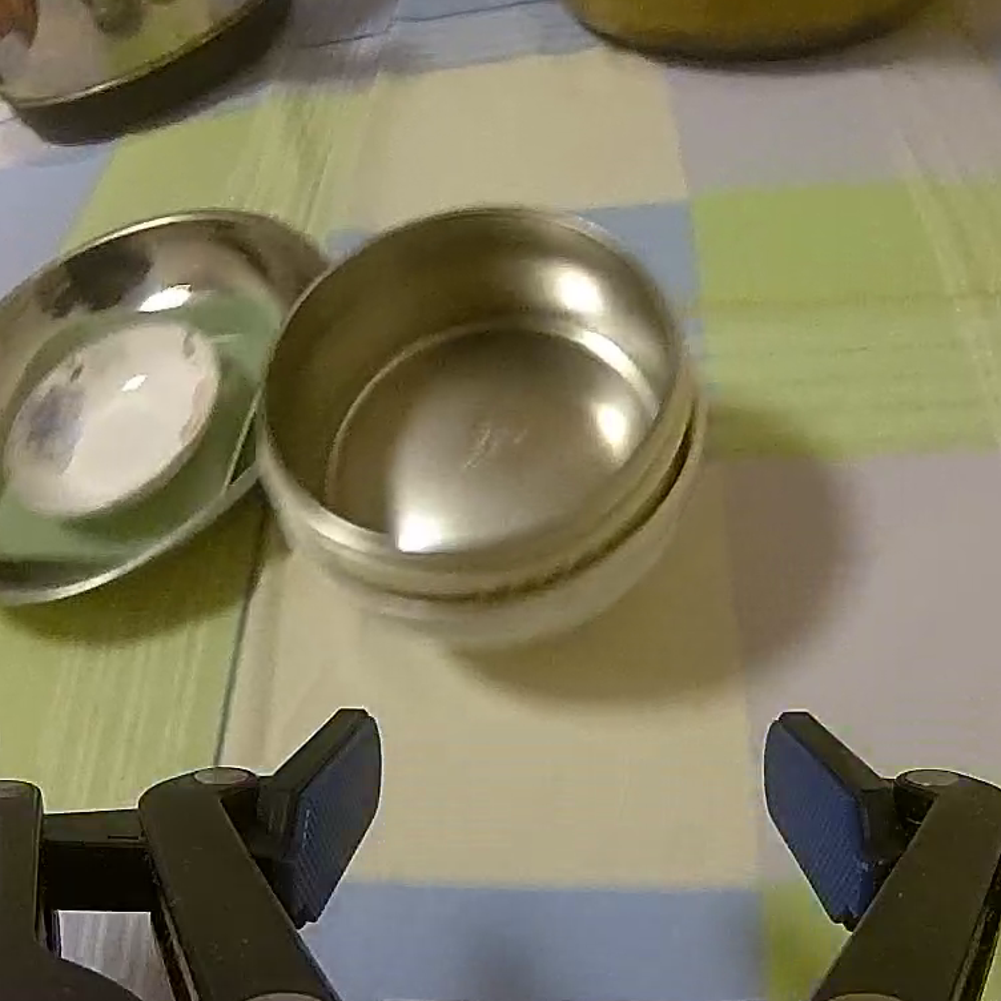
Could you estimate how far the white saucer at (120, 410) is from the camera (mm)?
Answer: About 400 mm.
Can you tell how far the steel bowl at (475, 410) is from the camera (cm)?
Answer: About 29.9 cm.
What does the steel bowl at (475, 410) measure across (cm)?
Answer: About 11.6 cm.
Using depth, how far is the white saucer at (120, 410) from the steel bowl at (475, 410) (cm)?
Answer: About 19.5 cm.
